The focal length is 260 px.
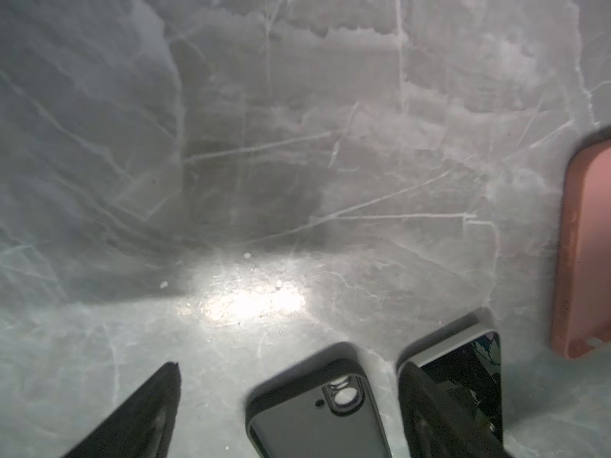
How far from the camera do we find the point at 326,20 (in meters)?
0.104

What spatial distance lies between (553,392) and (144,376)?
31.6 cm

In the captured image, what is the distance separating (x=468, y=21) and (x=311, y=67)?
7.7cm

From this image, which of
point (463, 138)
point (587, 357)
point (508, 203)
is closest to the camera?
point (463, 138)

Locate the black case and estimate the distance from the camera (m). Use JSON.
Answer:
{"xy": [317, 412], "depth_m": 0.156}

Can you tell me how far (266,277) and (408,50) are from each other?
0.385ft

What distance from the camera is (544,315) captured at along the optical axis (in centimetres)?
19.6

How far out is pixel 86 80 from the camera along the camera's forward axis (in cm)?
8.7

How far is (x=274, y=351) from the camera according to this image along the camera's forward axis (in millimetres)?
140

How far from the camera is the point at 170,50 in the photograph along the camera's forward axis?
0.302ft

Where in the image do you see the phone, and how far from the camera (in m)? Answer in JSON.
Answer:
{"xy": [467, 377], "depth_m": 0.175}

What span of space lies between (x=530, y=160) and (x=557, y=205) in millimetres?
40

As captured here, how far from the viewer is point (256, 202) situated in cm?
11.5

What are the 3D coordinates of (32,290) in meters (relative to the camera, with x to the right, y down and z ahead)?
(-0.114, 0.024, 0.099)

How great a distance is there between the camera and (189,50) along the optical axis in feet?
0.307

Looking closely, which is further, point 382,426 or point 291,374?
point 382,426

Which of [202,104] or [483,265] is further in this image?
[483,265]

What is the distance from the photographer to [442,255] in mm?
154

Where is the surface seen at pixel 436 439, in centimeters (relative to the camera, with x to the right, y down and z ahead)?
(3.7, 5.6, 7.3)
